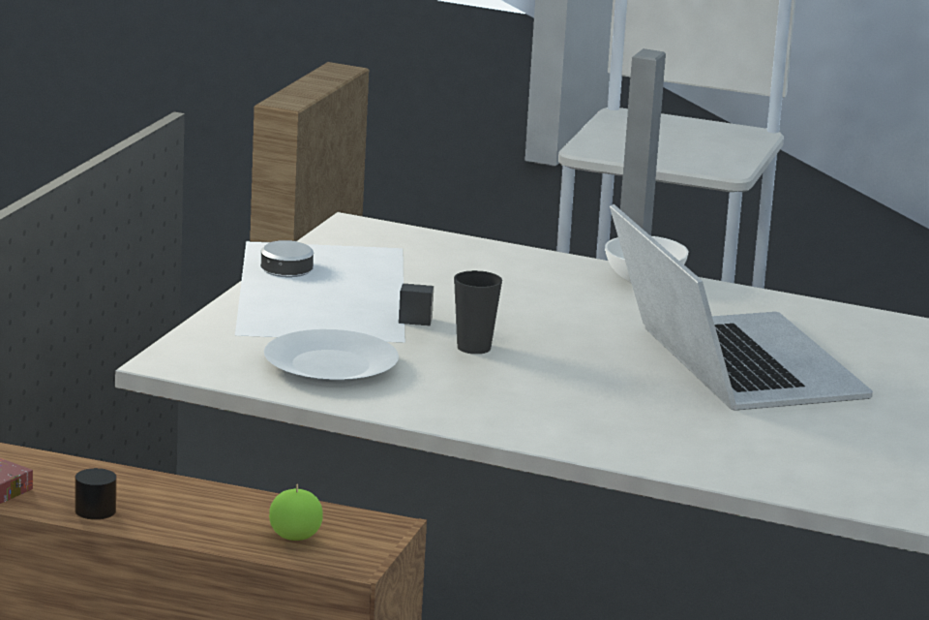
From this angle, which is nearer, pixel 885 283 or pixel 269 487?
pixel 269 487

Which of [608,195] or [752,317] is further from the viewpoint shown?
[608,195]

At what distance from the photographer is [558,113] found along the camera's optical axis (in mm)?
7918

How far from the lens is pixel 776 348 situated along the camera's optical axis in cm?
453.3

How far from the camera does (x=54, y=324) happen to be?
4790mm

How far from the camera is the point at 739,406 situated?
170.05 inches

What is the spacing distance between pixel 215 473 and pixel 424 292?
1.53 meters

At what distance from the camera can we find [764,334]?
15.040ft

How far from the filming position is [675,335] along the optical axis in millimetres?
4453

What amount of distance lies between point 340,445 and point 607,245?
57.57 inches

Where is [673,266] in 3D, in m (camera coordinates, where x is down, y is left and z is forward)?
(-0.063, -0.304, 4.312)

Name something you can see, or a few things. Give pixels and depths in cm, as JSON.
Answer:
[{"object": "laptop", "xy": [748, 341], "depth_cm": 455.0}, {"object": "cup", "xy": [476, 309], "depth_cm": 444.0}]

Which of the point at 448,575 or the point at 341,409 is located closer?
the point at 341,409

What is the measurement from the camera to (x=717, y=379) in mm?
4327

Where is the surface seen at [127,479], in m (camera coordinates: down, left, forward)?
(0.215, 0.430, 3.775)

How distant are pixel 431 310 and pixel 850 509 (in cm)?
83.7

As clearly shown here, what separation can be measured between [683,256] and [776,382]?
1.558 ft

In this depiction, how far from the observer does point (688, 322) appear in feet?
14.28
